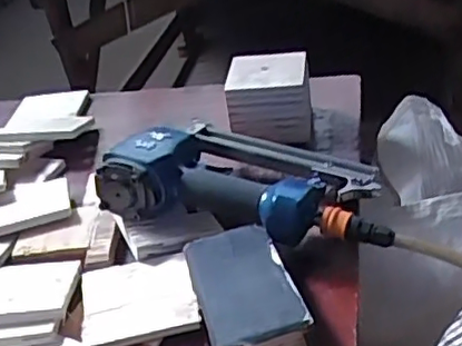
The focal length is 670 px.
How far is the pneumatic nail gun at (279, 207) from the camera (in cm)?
64.0
